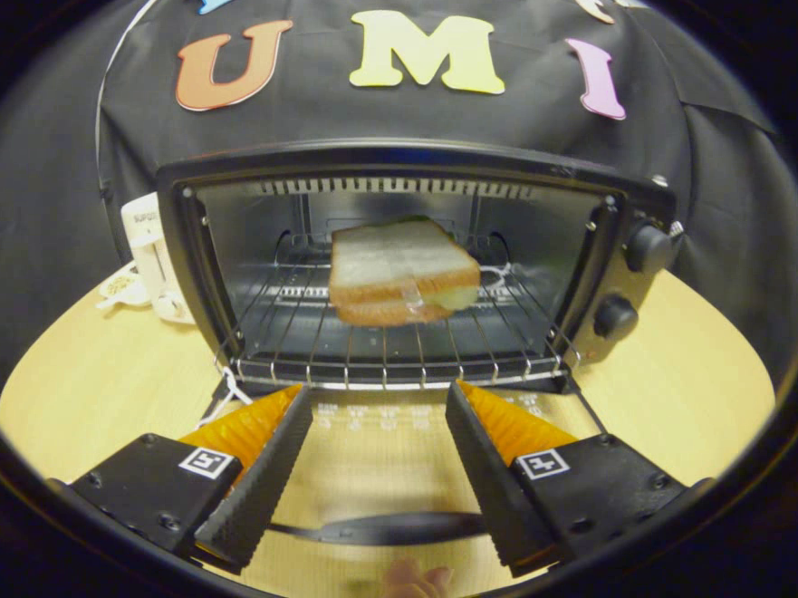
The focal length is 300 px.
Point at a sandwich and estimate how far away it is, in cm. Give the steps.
Location: (406, 274)
Endpoints: (328, 280), (477, 262)
Size in pixels = sqrt((477 - 328)**2 + (280 - 262)**2) = 150 px
Actual size ~ 9.9 cm
Distance from the camera = focal length * actual size / size in pixels = 300 * 9.9 / 150 = 19.8 cm
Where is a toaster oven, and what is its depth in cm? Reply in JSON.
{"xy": [562, 225], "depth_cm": 18.6}
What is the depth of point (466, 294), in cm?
18.7
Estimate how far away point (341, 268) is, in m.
0.20
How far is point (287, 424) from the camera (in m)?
0.11
